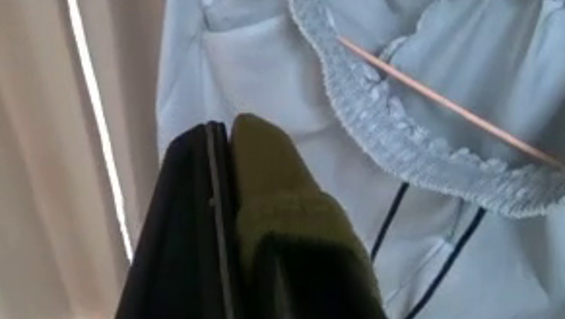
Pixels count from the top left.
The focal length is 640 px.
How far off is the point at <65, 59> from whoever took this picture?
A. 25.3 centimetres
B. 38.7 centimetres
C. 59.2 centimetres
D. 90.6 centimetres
C
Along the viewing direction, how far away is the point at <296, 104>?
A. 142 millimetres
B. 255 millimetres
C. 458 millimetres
C
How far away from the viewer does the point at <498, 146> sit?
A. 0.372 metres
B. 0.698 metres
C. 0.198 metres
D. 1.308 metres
A
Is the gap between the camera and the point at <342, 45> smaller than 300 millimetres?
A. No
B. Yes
A
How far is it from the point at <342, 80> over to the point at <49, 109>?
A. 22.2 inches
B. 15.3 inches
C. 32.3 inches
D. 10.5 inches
B
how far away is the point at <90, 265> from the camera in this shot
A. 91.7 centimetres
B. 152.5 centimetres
A
